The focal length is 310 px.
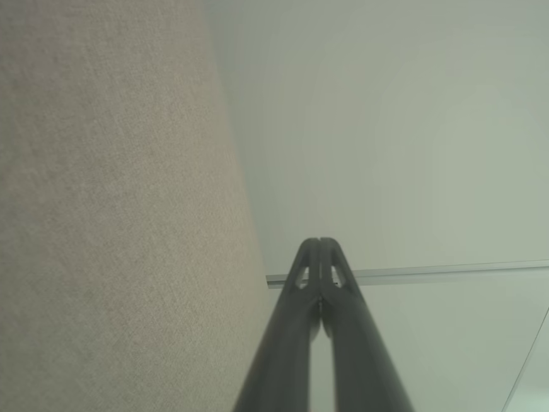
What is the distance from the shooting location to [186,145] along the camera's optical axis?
11.75 inches

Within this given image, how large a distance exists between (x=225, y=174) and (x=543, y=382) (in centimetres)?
121.3

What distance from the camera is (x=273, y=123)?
0.675m

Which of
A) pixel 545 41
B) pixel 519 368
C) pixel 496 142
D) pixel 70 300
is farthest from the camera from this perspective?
pixel 519 368

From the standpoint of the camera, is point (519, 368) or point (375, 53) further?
point (519, 368)

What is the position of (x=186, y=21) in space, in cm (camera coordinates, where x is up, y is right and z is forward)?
(18.4, -8.7, 31.9)

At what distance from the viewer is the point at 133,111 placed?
0.753 ft

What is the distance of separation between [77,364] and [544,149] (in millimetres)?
808

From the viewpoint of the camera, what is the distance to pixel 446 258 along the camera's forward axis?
74.8 centimetres

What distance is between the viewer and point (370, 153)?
0.659 m

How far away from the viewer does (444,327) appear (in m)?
0.851

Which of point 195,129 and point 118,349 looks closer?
point 118,349

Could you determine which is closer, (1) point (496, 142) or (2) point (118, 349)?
(2) point (118, 349)

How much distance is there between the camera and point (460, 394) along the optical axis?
38.00 inches

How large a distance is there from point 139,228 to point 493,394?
1260mm

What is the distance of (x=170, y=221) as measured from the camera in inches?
10.48

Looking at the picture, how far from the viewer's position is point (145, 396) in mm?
230

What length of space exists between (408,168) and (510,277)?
432mm

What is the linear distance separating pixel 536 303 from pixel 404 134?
0.630m

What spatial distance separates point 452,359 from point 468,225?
19.36 inches

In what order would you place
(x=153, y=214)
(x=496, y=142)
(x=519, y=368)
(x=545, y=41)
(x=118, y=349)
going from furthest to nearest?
(x=519, y=368) → (x=496, y=142) → (x=545, y=41) → (x=153, y=214) → (x=118, y=349)

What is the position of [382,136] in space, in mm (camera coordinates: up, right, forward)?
(148, 228, 636)

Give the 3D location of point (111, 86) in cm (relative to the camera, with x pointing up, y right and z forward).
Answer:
(7.5, -10.2, 21.0)
